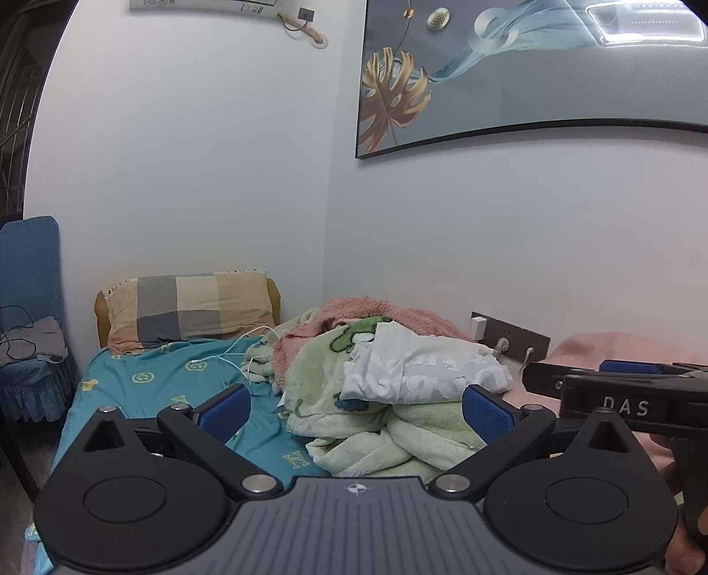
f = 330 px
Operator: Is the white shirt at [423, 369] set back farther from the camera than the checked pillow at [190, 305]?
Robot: No
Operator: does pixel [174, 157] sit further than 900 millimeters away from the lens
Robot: Yes
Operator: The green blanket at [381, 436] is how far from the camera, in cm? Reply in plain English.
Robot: The camera sees the green blanket at [381, 436] at a depth of 52.1 centimeters.
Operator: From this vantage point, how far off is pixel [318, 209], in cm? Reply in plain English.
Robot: The z-distance from the camera to pixel [318, 209] is 160.5 centimeters.
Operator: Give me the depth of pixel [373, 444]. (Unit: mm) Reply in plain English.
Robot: In this image, the depth of pixel [373, 444] is roughly 500 millimeters.
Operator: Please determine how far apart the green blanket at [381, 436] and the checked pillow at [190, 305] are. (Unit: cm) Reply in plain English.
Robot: From the green blanket at [381, 436] to the checked pillow at [190, 305] it is 95.7 centimeters.
